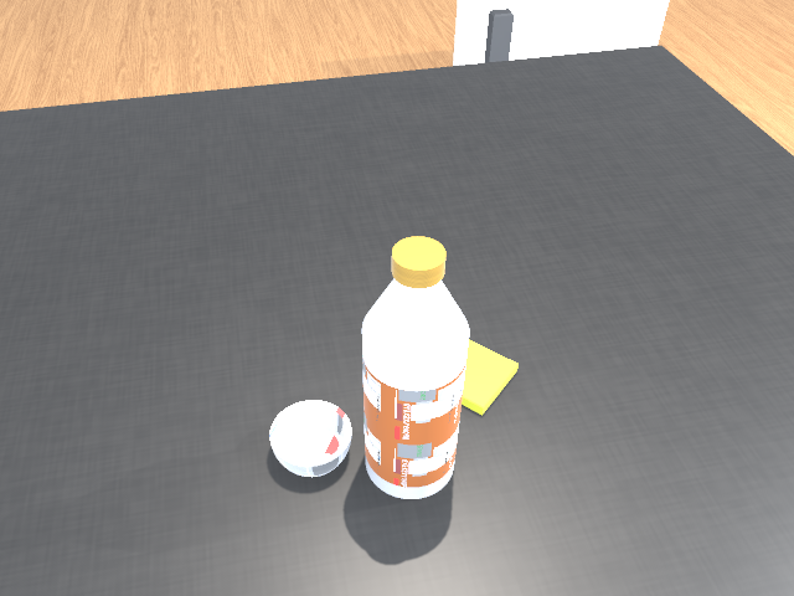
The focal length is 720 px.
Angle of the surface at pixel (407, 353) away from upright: 27 degrees
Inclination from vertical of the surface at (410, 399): 0 degrees
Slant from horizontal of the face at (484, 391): 1 degree
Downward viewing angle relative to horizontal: 43 degrees
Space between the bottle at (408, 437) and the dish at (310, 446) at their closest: 0.01 m
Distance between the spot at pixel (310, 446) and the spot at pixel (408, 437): 0.11 m
